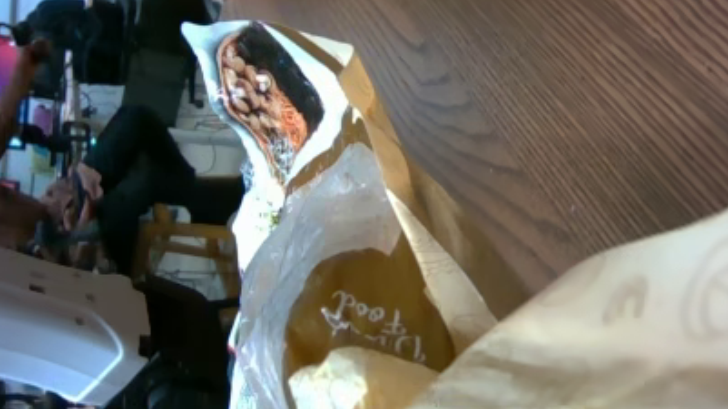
The surface at (463, 88) appears at a camera distance of 37 centimetres.
Comparing the surface at (140, 153) with the surface at (452, 139), the object at greater depth is the surface at (140, 153).
The estimated depth of the surface at (11, 293) from the camera is 33 centimetres.
Measured from the camera, the surface at (527, 37) is 32 centimetres away.
Taking depth into account, the surface at (670, 217) and the surface at (140, 153) are 233 centimetres apart.
The photo places the surface at (670, 217) at a depth of 24 centimetres.
Relative to the camera, the surface at (654, 144) sits at a depth of 25 centimetres.
